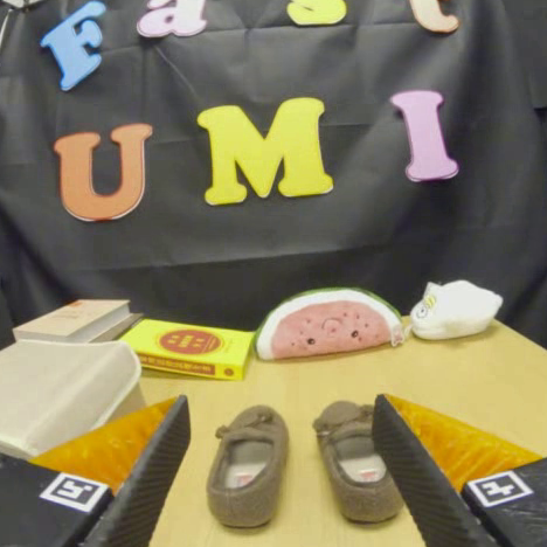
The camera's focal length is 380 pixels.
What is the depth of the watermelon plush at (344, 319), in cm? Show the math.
Actual size ≈ 28.4 cm
Edges: (259, 328), (397, 314)
Apparent size = √((397 − 259)² + (328 − 314)²) = 139 px
Depth = focal length × actual size / apparent size = 380 × 28.4 / 139 = 77.6 cm
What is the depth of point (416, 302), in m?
1.057
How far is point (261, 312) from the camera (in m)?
1.045
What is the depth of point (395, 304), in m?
1.055
